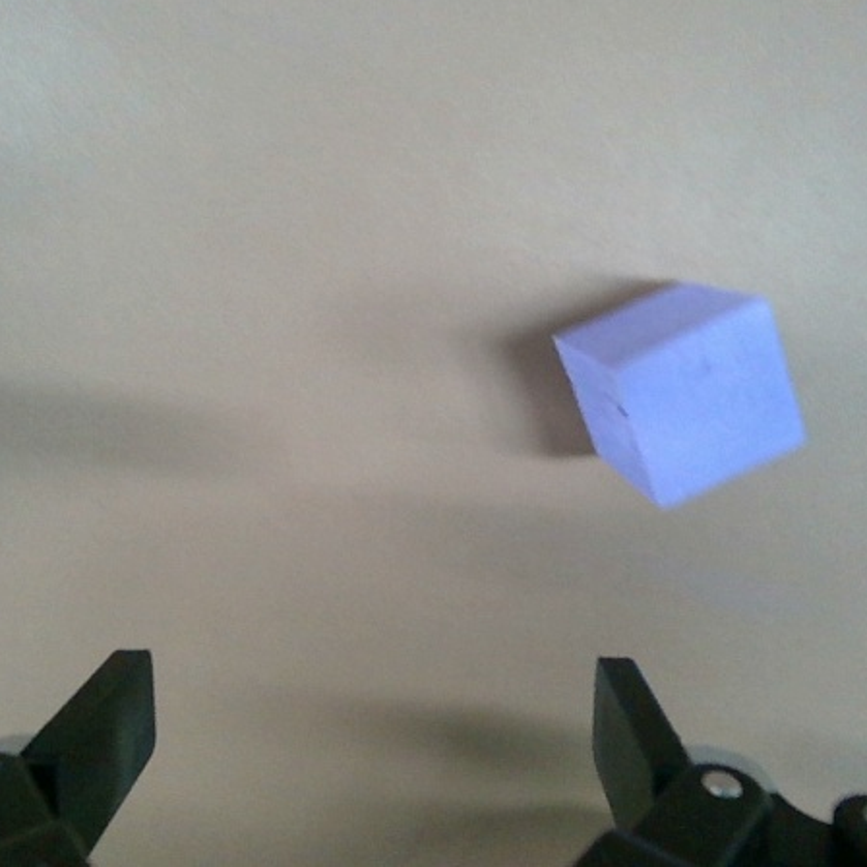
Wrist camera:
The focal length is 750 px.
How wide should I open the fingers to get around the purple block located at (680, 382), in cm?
about 7.8 cm
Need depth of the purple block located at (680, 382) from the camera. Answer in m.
about 0.261 m
